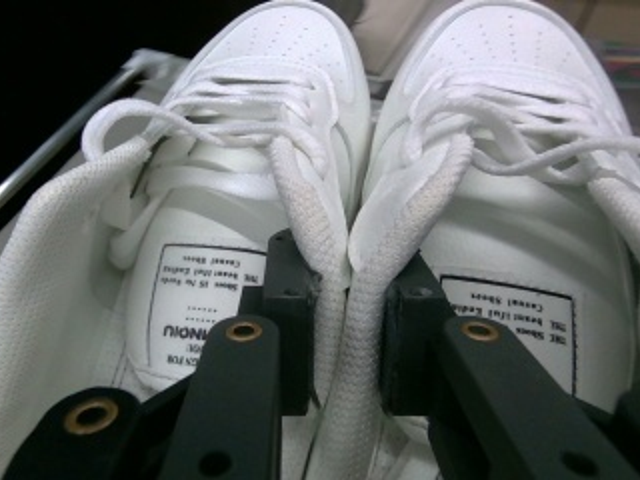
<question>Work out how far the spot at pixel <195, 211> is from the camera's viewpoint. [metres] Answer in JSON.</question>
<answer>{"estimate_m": 0.137}</answer>
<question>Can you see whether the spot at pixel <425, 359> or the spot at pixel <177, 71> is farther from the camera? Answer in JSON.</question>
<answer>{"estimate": "spot at pixel <177, 71>"}</answer>
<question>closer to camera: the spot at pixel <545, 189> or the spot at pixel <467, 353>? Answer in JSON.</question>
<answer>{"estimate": "spot at pixel <467, 353>"}</answer>
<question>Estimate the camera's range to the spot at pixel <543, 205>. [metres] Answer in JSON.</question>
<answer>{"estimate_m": 0.120}</answer>
